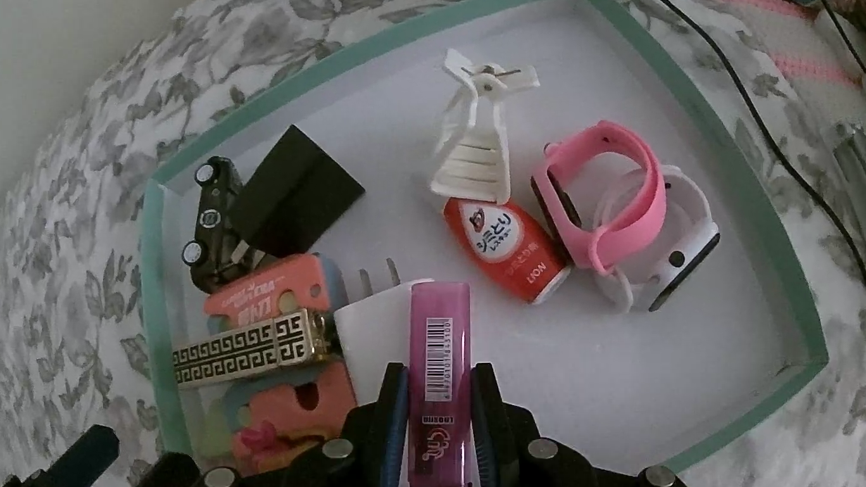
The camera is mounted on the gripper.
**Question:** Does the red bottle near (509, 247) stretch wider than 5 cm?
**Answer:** Nope

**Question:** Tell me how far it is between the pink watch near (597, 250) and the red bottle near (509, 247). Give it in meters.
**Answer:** Roughly 0.034 m in a straight line.

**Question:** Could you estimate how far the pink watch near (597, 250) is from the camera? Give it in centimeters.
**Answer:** About 11.8 cm from the camera.

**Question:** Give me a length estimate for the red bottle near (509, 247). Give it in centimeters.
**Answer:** I make the red bottle near (509, 247) about 4.8 cm.

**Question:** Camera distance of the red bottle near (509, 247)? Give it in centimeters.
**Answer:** About 14.0 cm from the camera.

